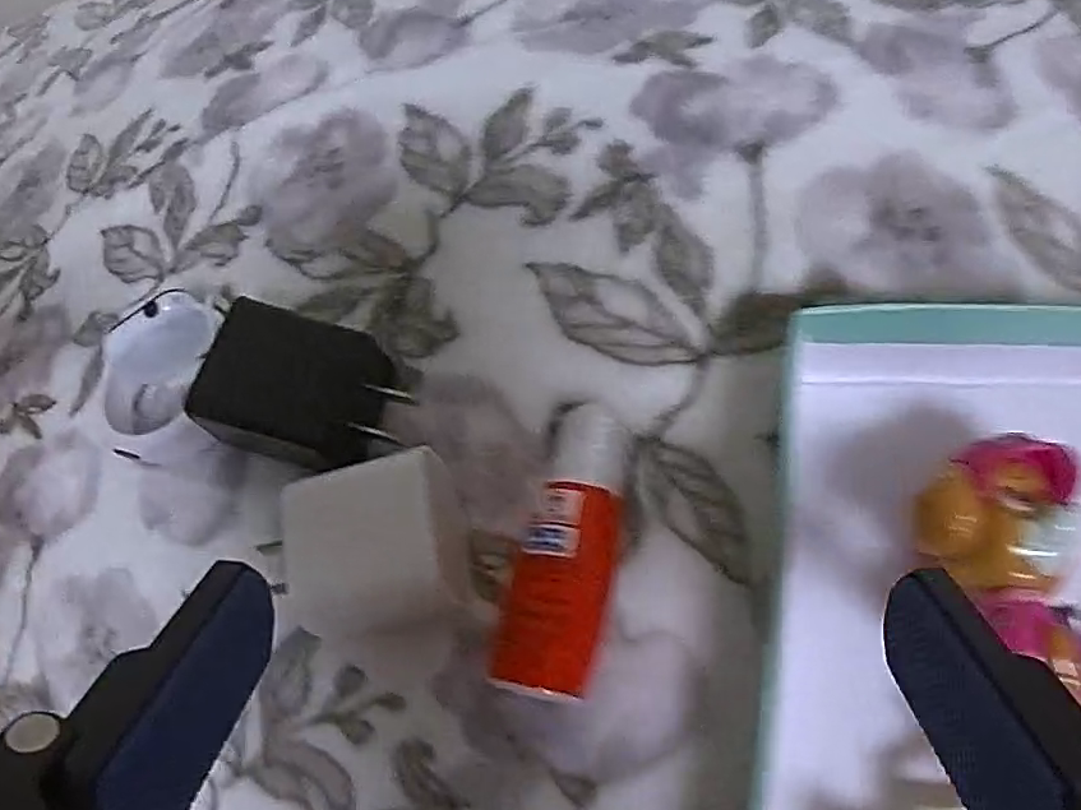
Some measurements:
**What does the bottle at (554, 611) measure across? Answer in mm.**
Approximately 24 millimeters.

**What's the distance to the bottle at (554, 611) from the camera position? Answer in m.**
The bottle at (554, 611) sits about 0.174 meters away.

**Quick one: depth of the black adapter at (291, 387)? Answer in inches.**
Around 8.3 inches.

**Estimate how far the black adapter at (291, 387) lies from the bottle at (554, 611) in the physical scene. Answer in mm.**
Estimated: 98 millimeters.

